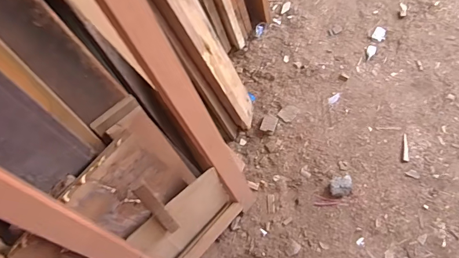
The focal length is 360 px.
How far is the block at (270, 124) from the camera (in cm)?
158.0
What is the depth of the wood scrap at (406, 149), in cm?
148.8
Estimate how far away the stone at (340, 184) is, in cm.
141.5
